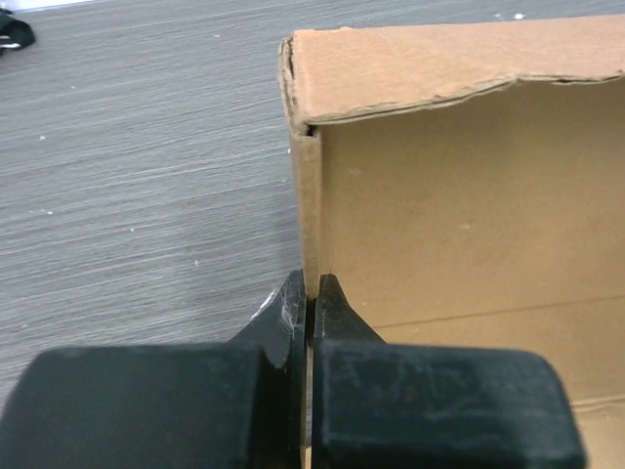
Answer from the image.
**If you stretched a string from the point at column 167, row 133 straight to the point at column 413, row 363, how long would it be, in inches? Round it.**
13 inches

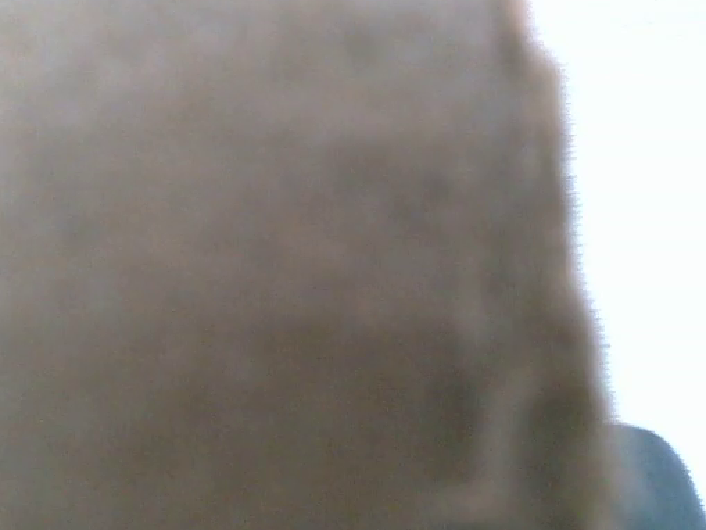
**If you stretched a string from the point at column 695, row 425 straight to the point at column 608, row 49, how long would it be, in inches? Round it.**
6 inches

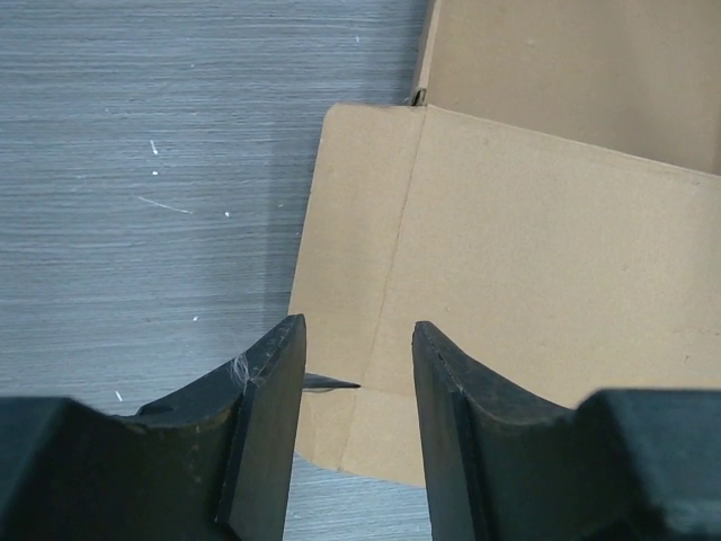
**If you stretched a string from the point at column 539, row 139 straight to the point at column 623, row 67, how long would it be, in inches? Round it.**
6 inches

